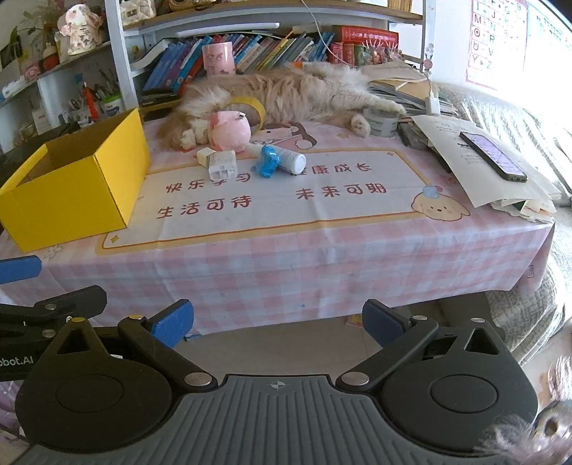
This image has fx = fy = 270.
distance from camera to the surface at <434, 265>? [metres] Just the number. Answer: 0.337
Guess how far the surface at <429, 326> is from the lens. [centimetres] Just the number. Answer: 7.5
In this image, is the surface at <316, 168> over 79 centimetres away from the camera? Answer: Nope
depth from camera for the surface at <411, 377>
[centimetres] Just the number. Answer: 5.3
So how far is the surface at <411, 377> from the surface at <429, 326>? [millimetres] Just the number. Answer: 28
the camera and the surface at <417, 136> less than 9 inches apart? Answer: Nope
